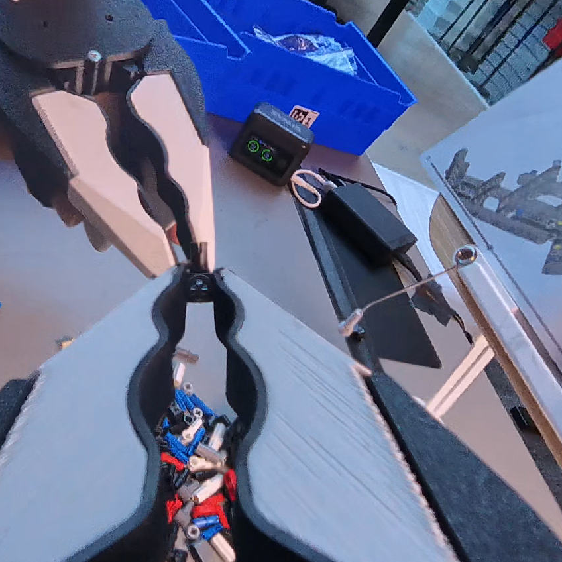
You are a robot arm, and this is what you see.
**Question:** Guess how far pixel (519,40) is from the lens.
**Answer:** approximately 535.2 cm

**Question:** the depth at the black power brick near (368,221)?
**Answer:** approximately 61.4 cm

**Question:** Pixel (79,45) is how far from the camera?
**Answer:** approximately 23.1 cm

